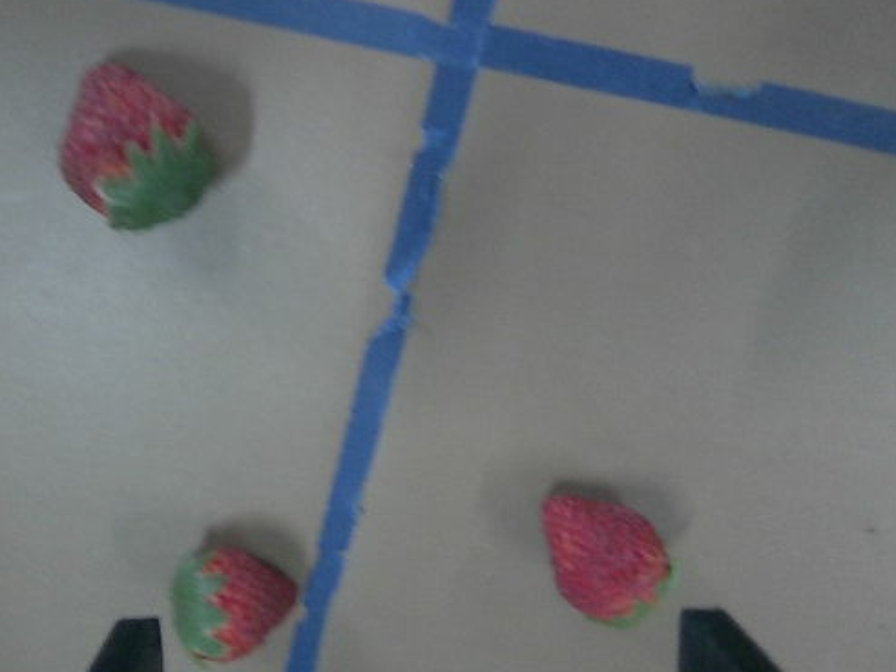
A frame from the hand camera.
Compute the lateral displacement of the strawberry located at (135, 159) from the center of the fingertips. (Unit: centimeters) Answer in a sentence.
The arm's lateral step to align the jaws with the strawberry located at (135, 159) is 5.8 cm left.
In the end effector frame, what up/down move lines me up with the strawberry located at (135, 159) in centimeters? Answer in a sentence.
To line the gripper up with the strawberry located at (135, 159) in its own frame, it must move 9.1 cm up.
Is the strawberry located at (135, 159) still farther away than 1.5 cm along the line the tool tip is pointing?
yes
